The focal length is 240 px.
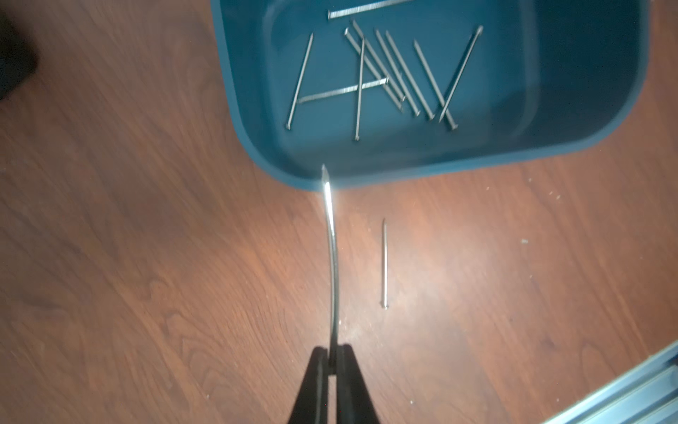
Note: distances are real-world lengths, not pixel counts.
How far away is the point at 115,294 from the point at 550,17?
41.4 cm

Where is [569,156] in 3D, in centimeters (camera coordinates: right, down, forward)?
(20.0, -4.5, 20.2)

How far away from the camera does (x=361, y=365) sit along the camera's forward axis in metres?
0.219

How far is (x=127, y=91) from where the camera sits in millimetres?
194

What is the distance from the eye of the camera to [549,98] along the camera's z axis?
18.5 centimetres

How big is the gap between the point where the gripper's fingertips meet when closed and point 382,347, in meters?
0.145

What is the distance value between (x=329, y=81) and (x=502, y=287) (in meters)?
0.226

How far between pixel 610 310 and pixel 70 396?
502 mm

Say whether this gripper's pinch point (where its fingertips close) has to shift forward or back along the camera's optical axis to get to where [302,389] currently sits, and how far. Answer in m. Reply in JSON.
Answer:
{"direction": "back", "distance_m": 0.026}

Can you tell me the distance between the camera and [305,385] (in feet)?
0.232

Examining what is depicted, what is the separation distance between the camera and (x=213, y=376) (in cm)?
21.8

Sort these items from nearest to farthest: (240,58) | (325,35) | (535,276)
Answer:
(240,58), (325,35), (535,276)

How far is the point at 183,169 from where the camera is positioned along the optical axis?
0.201 metres

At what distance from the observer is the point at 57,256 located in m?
0.206

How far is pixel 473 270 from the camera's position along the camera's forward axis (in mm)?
212

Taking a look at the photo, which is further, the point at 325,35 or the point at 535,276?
the point at 535,276

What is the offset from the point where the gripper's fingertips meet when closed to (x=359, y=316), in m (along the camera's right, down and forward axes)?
(0.022, 0.037, 0.119)

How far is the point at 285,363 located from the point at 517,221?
0.787 feet

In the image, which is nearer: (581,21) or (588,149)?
(581,21)

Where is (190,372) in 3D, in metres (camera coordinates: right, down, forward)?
(-0.133, 0.137, 0.217)

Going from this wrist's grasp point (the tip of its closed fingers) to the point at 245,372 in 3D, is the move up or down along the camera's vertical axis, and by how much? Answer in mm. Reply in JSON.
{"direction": "down", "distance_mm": 87}

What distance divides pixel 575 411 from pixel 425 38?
1.137 feet

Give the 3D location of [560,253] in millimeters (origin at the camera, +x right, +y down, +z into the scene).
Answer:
(201, 34, 211)

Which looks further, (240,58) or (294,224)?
(294,224)

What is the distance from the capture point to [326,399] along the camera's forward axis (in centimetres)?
6.7

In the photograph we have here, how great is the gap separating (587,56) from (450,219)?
135 mm

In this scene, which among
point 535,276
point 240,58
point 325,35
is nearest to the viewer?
point 240,58
